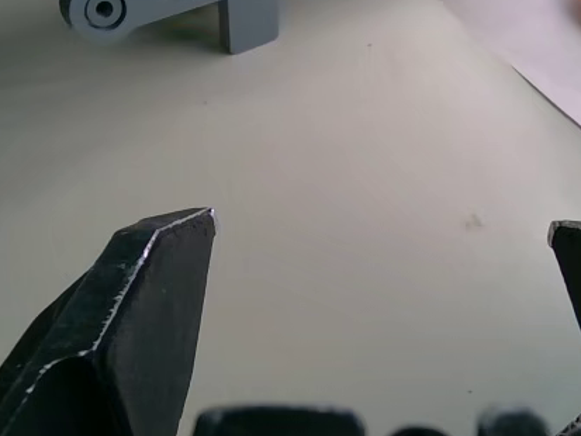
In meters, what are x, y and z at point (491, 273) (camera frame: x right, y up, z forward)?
(0.094, -0.026, 0.253)

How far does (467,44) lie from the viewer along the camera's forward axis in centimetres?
39.6

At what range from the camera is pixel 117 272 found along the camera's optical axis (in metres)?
0.072

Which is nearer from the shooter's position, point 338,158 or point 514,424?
point 514,424

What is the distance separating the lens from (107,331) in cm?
6.3

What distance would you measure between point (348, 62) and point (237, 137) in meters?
0.107

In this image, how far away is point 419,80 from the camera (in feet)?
1.186

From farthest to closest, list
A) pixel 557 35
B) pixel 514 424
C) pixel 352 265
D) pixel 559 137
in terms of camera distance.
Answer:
pixel 557 35 > pixel 559 137 > pixel 352 265 > pixel 514 424

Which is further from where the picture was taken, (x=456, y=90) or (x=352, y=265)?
(x=456, y=90)

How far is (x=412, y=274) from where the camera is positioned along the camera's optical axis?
0.828ft

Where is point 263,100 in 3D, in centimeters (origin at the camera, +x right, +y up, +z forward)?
(-1.5, 7.0, 33.5)

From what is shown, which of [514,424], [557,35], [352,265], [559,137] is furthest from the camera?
[557,35]

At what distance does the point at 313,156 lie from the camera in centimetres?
30.5

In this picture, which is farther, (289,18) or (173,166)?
(289,18)

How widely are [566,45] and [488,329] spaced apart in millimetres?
280

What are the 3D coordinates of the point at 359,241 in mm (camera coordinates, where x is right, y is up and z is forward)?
(34, -11, 266)

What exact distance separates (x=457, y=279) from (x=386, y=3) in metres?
0.262

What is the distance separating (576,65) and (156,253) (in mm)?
403

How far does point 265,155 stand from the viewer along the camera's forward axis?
30.3 centimetres

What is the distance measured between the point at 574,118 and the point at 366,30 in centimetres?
15.8

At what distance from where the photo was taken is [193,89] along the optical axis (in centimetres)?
33.6

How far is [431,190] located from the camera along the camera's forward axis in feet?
0.962

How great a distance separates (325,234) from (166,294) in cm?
19.3
